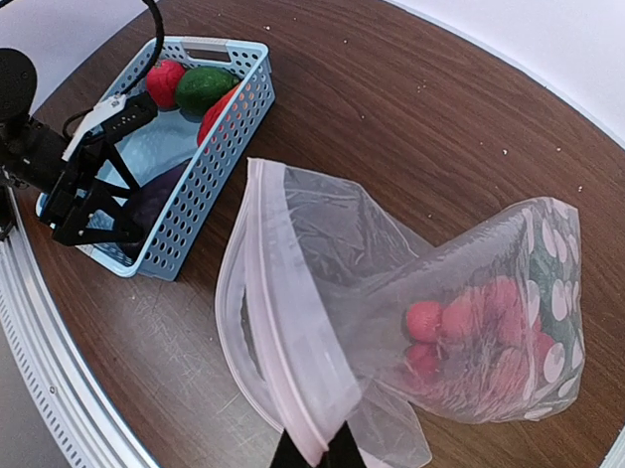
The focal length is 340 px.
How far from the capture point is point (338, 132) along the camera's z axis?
1.283 ft

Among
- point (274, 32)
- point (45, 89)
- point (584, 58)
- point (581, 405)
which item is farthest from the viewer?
point (45, 89)

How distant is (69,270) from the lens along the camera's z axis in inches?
14.90

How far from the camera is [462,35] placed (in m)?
0.433

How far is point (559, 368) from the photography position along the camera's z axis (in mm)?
262

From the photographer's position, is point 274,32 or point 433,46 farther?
point 274,32

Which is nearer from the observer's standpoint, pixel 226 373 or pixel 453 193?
pixel 226 373

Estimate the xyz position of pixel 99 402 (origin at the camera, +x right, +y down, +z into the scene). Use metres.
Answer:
(-0.254, 0.202, 0.313)

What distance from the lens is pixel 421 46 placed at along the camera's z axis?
1.410 ft

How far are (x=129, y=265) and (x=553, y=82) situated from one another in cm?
61.2

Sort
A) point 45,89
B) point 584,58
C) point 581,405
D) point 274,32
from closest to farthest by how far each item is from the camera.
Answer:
point 581,405, point 584,58, point 274,32, point 45,89

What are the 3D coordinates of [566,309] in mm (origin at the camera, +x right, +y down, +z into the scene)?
(267, 80, 278)

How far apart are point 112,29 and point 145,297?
62.5cm

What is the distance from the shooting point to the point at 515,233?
0.303 meters

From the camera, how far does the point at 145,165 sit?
0.414 metres

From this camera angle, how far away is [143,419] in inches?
11.93

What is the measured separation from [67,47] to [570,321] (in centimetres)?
96.8

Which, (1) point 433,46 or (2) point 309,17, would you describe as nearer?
(1) point 433,46

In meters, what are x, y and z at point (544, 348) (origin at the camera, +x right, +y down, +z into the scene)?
(0.230, 0.115, 0.268)

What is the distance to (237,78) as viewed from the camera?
0.411 metres

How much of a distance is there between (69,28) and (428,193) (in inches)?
30.06

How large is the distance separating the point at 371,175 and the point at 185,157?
0.236 metres

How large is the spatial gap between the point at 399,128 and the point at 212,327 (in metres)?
0.310
